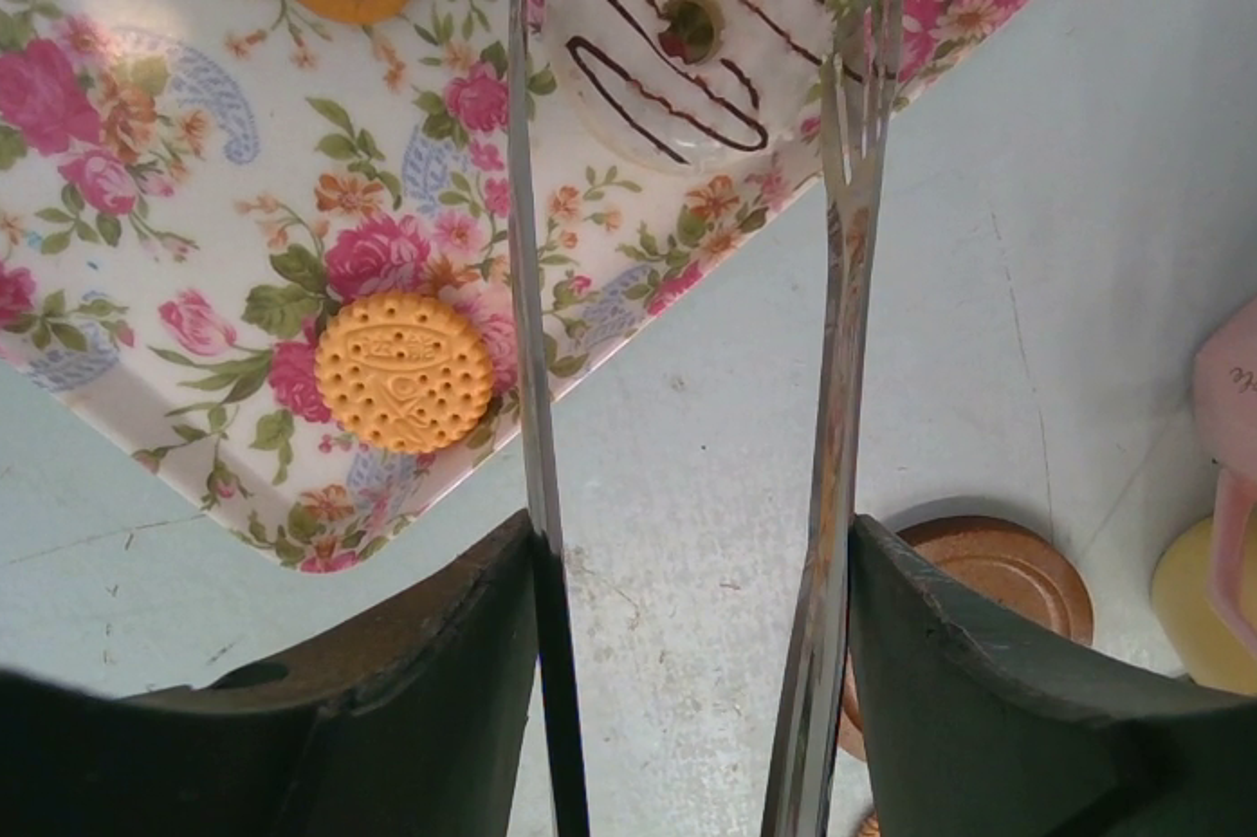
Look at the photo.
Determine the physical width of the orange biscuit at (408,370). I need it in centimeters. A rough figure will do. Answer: I'd say 5 centimeters.
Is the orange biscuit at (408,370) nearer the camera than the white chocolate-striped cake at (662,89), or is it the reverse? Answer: Looks like the white chocolate-striped cake.
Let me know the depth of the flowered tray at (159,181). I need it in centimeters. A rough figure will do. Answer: Approximately 20 centimeters.
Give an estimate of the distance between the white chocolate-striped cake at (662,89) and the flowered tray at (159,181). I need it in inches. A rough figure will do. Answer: About 5 inches, straight-line.
